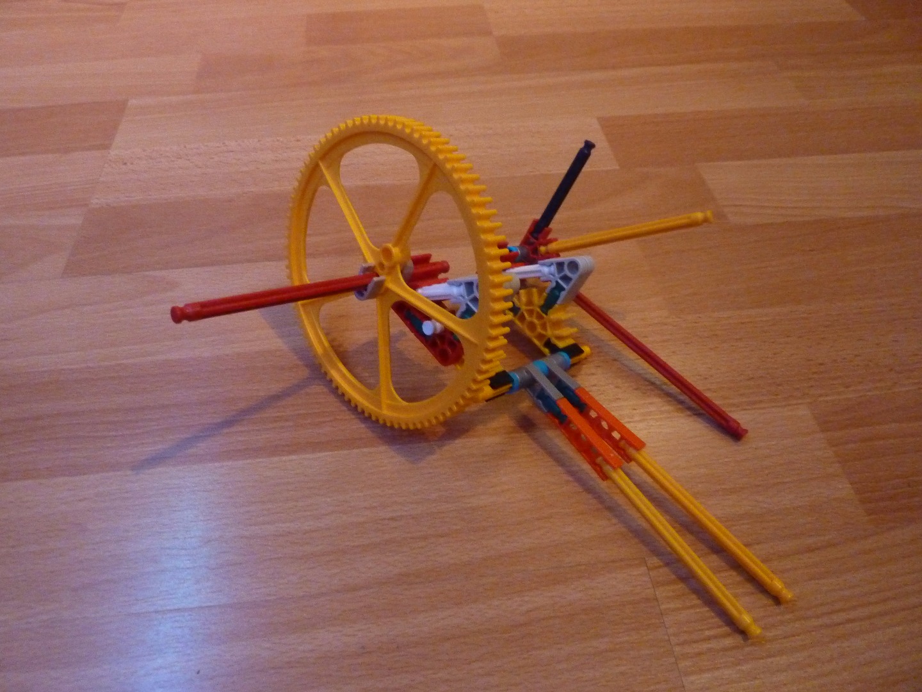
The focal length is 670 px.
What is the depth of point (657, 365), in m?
0.33
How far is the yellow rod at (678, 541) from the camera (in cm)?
26.4
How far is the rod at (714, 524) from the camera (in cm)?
27.4
